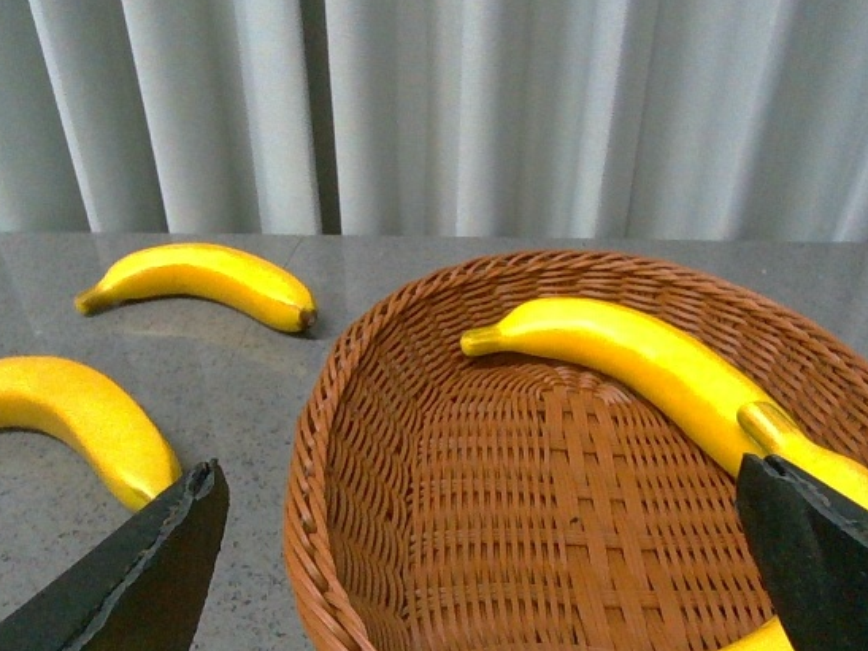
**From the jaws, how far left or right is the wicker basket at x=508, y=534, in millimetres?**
right 34 millimetres

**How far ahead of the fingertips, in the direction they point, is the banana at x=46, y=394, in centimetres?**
approximately 19.1 centimetres

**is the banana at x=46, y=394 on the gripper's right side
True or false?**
false

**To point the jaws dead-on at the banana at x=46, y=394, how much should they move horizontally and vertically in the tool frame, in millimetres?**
left 199 millimetres, down 123 millimetres

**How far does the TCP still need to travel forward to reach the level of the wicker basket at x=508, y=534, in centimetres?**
approximately 11.8 centimetres

